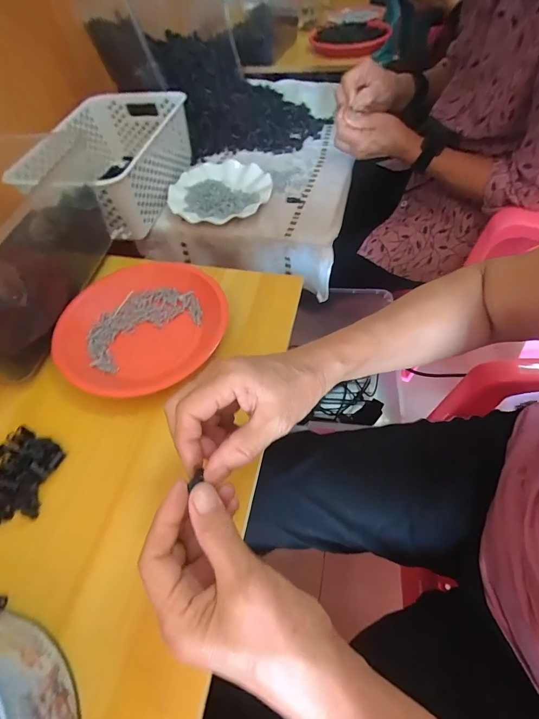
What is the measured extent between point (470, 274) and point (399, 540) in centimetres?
29.2

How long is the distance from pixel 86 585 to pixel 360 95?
76.6 centimetres

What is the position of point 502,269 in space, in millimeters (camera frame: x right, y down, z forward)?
(220, -85, 324)

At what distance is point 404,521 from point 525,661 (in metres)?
0.136

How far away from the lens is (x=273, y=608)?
0.182 m

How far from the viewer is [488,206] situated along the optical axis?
557mm

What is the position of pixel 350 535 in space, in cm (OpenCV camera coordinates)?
(8.6, 18.7, 36.5)

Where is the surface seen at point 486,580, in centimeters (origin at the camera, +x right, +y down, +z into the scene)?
(21.5, 21.8, 34.0)

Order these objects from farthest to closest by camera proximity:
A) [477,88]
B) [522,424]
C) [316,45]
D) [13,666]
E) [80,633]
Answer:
1. [316,45]
2. [477,88]
3. [522,424]
4. [80,633]
5. [13,666]

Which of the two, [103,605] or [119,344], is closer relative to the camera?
[103,605]

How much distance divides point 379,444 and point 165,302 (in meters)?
0.318

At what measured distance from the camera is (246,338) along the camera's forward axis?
1.742 ft

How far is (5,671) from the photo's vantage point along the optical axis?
0.204m

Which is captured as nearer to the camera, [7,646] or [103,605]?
[7,646]

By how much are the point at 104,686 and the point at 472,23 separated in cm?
95.0

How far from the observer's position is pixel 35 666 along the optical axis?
0.727ft

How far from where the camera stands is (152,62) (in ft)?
2.055

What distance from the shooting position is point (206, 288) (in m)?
0.428

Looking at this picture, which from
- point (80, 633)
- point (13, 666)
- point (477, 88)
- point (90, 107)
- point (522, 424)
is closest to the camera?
point (13, 666)

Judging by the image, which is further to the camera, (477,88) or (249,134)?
(249,134)

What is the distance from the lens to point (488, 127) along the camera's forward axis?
523 mm

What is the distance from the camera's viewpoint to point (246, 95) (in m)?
0.809

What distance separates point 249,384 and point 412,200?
25.17 inches
